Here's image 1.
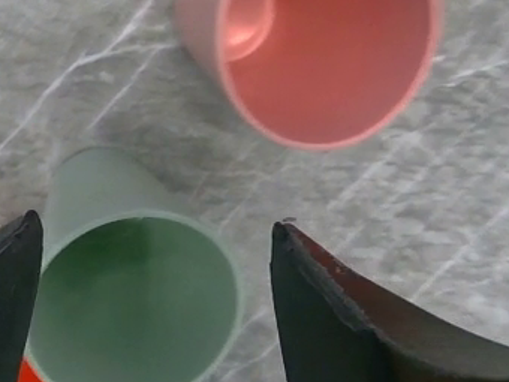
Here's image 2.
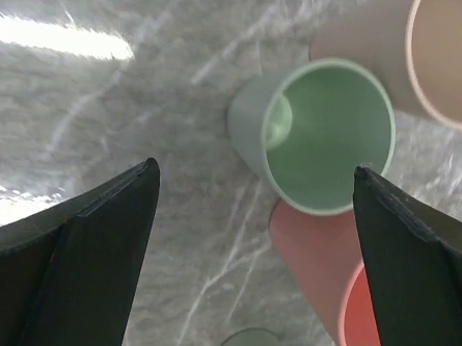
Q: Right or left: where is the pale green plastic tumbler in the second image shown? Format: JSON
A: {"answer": "right"}
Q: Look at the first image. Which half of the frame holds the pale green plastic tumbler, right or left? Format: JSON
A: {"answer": "left"}
